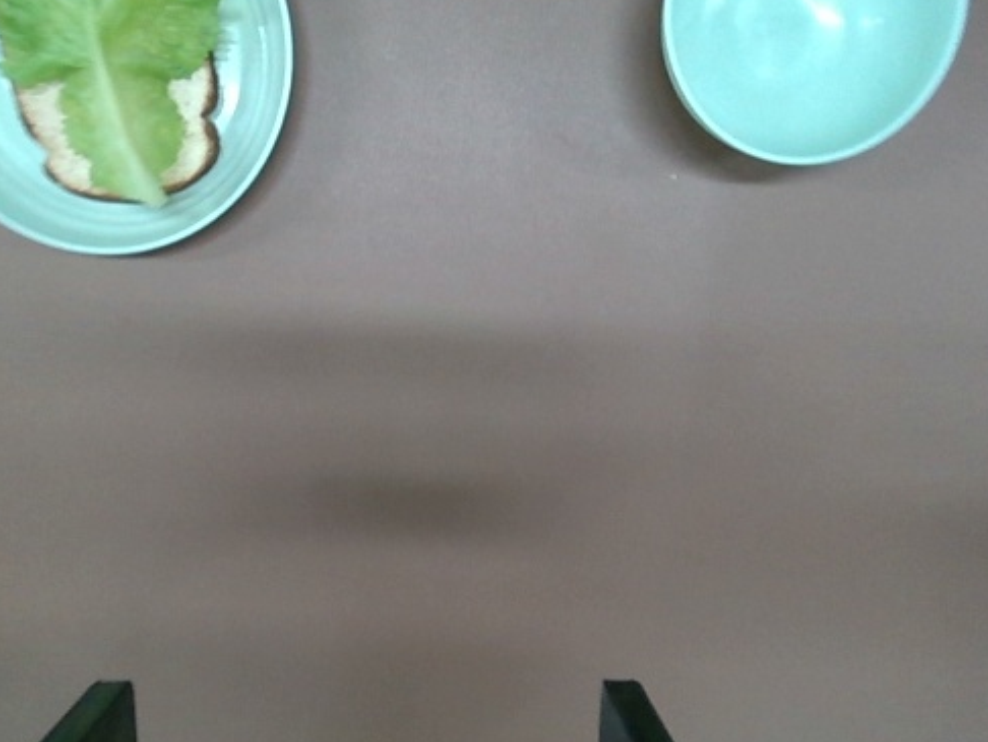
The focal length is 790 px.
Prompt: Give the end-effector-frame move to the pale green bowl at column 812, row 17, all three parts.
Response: right by 0.209m, up by 0.235m and forward by 0.253m

